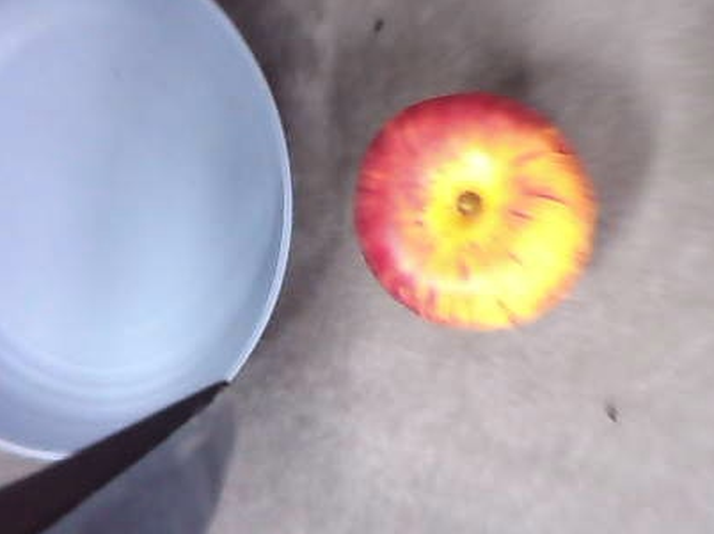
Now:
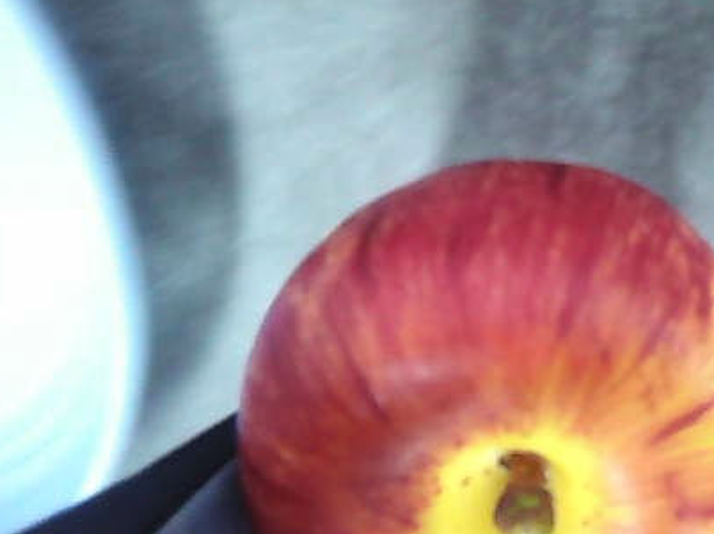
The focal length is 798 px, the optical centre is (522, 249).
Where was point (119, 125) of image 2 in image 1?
[295, 156]
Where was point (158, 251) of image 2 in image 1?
[304, 226]
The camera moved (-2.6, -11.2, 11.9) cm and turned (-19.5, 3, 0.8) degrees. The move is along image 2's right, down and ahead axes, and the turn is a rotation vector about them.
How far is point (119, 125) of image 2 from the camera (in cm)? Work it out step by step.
Same point in image 1: (295, 156)
Lens distortion: small
With the camera's turn undone = (295, 156) rotated by (19.5, -3, -0.8) degrees = (218, -143)
Disparity in y = -143 - 125 = -268 px
Pixels from centre = -143 - 249 = -392 px
Depth = (focal length * move down - pixels from centre * move ahead) / disparity = (798 * (-11.2) - (-392) * 11.9) / (-268) = (-8937.6 - (-4664.8)) / (-268) = -4272.8 / (-268) = 15.9 cm
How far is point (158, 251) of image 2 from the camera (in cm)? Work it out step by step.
Same point in image 1: (304, 226)
Lens distortion: small
With the camera's turn undone = (304, 226) rotated by (19.5, -3, -0.8) degrees = (238, -59)
Disparity in y = -59 - 251 = -310 px
Pixels from centre = -59 - 249 = -308 px
Depth = (focal length * move down - pixels from centre * move ahead) / disparity = (798 * (-11.2) - (-308) * 11.9) / (-310) = (-8937.6 - (-3665.2)) / (-310) = -5272.4 / (-310) = 17.0 cm
